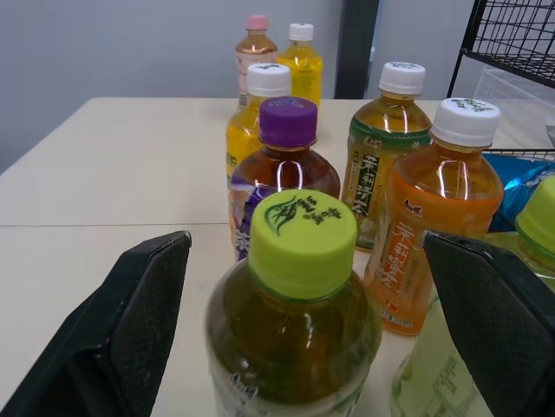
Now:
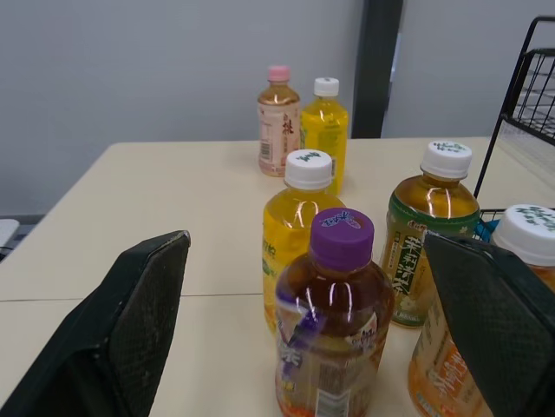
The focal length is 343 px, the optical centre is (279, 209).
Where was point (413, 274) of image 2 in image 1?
[371, 195]
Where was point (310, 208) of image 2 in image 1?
hidden
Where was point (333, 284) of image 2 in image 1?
[279, 163]
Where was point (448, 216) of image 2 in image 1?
[404, 132]
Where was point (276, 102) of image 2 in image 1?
[253, 50]
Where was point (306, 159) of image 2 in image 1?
[265, 68]
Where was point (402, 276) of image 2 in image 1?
[361, 197]
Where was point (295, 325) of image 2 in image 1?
[244, 204]
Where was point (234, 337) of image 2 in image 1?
[201, 257]
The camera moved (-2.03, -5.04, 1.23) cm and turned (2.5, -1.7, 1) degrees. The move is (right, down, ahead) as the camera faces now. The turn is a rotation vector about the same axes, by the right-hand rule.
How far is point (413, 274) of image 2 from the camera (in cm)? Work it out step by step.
Match in image 1: (371, 195)
Lens distortion: small
Corrected for the turn = (371, 195) rotated by (-2.5, 1.7, -1) degrees = (382, 208)
Disparity in y = 208 - 274 = -66 px
Pixels from centre = 208 - 209 = -1 px
Depth = (focal length * move down - pixels from centre * move ahead) / disparity = (343 * (-5.04) - (-1) * 1.23) / (-66) = (-1728.72 - (-1.23)) / (-66) = -1727.49 / (-66) = 26.2 cm
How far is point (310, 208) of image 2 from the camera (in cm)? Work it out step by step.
Match in image 1: hidden, so can't triangulate
Estimated depth: about 21.8 cm
